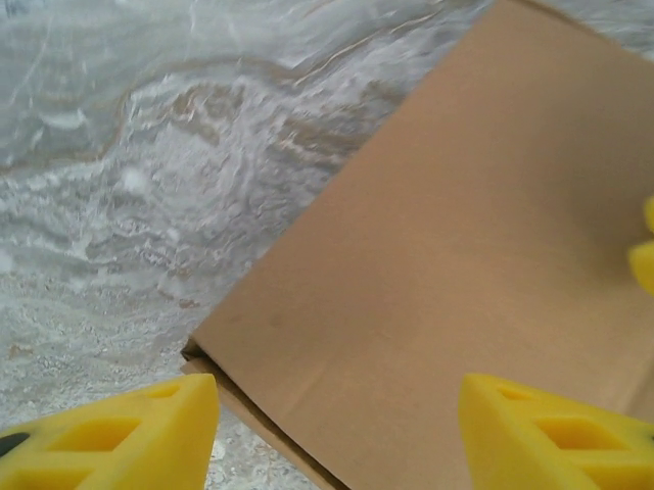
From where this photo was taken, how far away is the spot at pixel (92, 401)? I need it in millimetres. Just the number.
220
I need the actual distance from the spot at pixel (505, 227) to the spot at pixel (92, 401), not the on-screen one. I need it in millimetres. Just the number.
238
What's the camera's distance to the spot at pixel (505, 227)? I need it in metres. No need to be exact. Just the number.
0.19
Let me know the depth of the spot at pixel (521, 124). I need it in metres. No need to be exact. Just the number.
0.21
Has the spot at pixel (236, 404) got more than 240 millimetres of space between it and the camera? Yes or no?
no
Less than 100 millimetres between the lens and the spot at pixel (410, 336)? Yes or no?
no
